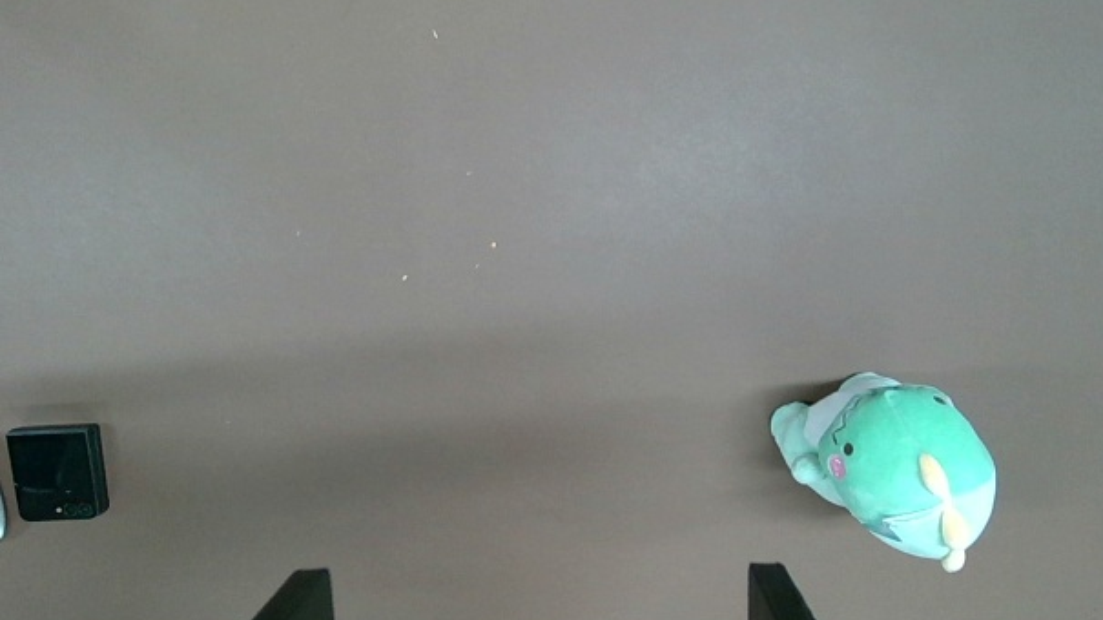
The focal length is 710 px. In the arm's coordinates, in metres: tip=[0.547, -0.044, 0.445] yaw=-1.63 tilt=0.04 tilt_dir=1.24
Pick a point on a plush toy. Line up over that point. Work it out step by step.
Plush toy: at (896, 465)
Where the gripper would land: (588, 336)
Offset right in the picture ≈ 0.194 m
Offset up in the picture ≈ -0.062 m
Picture right, in the arm's axes = (cos(yaw), sin(yaw)) = (cos(-1.63), sin(-1.63)) = (-0.059, -0.998)
Picture up, in the arm's axes = (-sin(yaw), cos(yaw)) = (0.998, -0.059)
Move = offset right · picture right + offset up · picture up = 0.194 · (-0.059, -0.998) + (-0.062) · (0.998, -0.059) = (-0.073, -0.190) m
Target = tip + move = (0.547, -0.044) + (-0.073, -0.190) = (0.474, -0.234) m
Distance to move = √((-0.073)² + (-0.190)²) = 0.204 m
Lined up before the move (within 0.02 m)? 0.204 ≥ 0.02, so no
